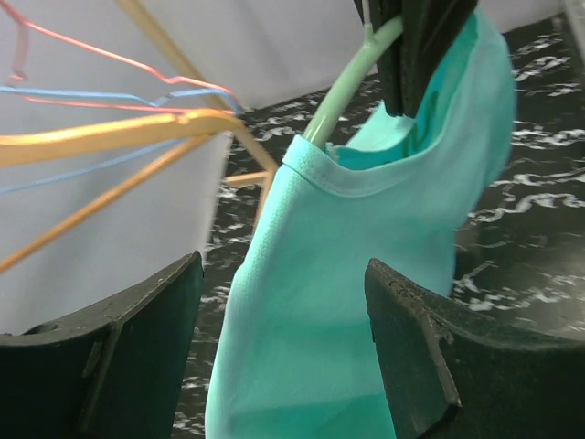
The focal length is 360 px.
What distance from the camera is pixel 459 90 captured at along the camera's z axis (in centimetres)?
24.0

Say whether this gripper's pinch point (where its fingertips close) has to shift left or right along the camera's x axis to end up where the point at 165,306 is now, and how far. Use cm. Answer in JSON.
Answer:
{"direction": "left", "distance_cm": 3.4}

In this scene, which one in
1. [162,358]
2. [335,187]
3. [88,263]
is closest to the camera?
[162,358]

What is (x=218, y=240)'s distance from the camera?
0.782m

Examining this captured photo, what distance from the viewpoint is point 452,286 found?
0.516m

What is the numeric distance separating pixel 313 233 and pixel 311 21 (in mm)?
727

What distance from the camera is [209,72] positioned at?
904 mm

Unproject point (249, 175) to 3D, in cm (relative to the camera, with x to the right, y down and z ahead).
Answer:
(-8.0, -10.4, 80.0)

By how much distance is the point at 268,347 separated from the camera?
17.7 centimetres

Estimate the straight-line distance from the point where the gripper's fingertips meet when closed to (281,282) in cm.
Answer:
2.1

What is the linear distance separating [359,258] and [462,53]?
15.7cm

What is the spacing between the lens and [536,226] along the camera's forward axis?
1.649 ft

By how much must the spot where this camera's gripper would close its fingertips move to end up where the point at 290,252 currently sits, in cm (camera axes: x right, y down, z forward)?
(0.4, -0.5, 1.5)

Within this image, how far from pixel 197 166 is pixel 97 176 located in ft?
0.835

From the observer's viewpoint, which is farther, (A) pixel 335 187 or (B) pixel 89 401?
(A) pixel 335 187

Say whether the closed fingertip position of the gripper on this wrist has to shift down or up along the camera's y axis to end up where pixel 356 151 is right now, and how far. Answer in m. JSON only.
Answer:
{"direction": "up", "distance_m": 0.060}

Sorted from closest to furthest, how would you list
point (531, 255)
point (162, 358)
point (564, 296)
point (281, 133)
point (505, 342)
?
1. point (505, 342)
2. point (162, 358)
3. point (564, 296)
4. point (531, 255)
5. point (281, 133)

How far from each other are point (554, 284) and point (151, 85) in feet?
2.546

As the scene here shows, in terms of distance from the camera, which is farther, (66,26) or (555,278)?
(66,26)

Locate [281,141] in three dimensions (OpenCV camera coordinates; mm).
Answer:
(-9, -187, 833)

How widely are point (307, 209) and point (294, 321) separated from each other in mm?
61

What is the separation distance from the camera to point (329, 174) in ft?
0.525

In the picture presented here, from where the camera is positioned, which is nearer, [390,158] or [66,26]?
[390,158]

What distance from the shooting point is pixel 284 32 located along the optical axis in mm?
785

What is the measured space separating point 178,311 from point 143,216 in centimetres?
61.8

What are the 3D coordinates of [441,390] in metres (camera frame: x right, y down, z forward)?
(0.033, 0.036, 0.076)

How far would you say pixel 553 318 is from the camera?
1.460 feet
